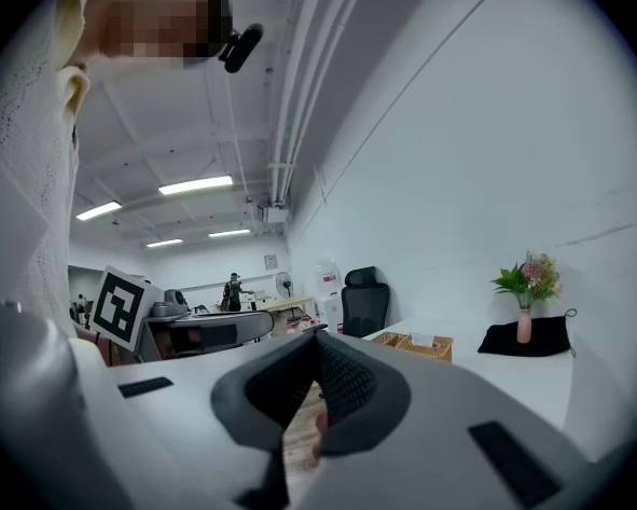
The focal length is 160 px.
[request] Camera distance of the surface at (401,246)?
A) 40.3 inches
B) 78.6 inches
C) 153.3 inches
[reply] A) 40.3 inches
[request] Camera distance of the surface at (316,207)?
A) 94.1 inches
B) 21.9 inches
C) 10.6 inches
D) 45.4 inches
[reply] A) 94.1 inches
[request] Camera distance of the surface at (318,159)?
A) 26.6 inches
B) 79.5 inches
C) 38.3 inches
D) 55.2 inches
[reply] B) 79.5 inches
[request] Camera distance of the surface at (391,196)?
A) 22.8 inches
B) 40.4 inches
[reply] B) 40.4 inches
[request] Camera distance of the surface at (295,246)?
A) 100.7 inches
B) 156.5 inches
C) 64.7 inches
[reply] B) 156.5 inches
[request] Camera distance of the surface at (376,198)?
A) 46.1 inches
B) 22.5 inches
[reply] A) 46.1 inches
